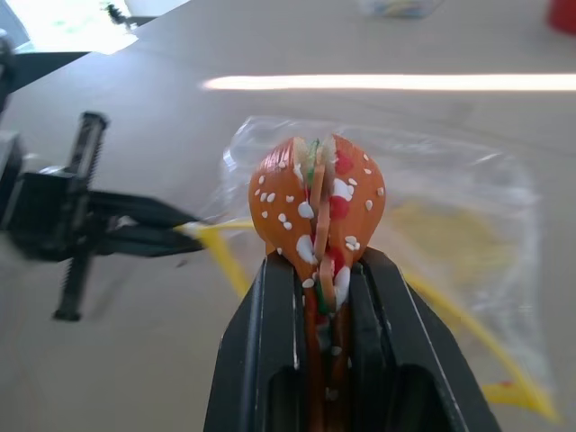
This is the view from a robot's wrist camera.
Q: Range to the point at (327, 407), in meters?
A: ~0.066 m
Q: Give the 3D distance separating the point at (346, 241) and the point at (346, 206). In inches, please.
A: ~0.3 in
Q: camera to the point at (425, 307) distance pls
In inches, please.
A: ~2.6 in
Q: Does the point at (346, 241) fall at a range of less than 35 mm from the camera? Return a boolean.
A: false
